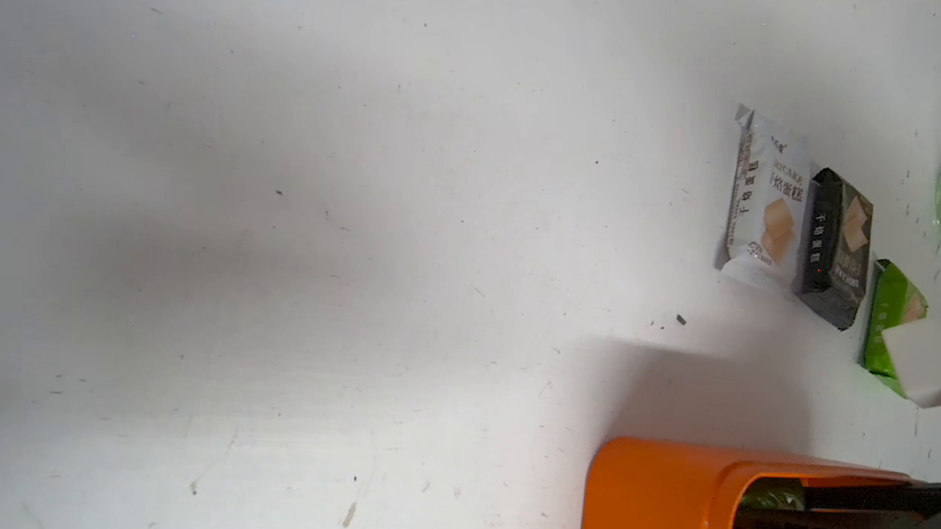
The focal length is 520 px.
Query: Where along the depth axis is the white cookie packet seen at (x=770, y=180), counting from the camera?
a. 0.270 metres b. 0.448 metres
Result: a
